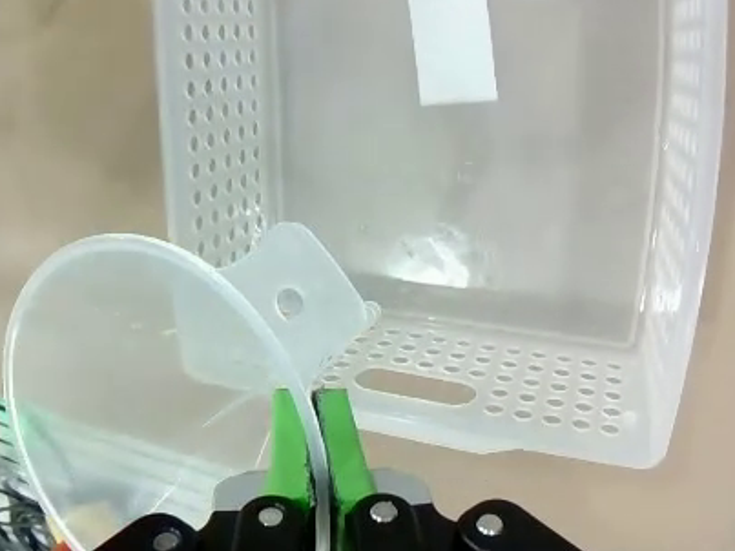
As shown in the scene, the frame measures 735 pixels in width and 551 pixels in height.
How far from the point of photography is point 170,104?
25.6 cm

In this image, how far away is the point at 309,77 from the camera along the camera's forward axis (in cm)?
31.3

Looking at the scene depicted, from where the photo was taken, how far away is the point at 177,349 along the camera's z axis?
0.177 m

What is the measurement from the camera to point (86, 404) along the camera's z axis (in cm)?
17.7

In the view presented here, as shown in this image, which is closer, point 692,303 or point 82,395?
point 82,395

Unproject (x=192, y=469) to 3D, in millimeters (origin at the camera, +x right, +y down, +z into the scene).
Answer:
(-50, 57, 183)

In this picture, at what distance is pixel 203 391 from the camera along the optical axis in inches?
7.15

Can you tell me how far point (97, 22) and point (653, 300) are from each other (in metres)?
0.333

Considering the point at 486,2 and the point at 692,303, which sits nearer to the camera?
the point at 692,303

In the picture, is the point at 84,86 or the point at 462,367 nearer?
the point at 462,367

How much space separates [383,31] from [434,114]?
0.045m

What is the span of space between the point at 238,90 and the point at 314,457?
0.216m

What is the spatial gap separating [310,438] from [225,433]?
0.216ft

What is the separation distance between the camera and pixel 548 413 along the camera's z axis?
26.2 centimetres

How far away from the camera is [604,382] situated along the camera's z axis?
0.281 metres

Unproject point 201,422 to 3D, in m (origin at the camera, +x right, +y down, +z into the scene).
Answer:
(-0.047, 0.043, 0.183)

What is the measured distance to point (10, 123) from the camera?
390 mm

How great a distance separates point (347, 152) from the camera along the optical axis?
319 mm

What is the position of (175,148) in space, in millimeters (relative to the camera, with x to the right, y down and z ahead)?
(-79, -53, 263)

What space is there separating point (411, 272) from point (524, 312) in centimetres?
5.9

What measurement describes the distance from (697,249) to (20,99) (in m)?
0.395

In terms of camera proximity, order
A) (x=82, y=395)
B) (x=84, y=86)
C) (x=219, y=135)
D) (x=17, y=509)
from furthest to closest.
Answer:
(x=17, y=509), (x=84, y=86), (x=219, y=135), (x=82, y=395)

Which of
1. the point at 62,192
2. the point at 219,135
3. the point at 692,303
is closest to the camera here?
the point at 692,303
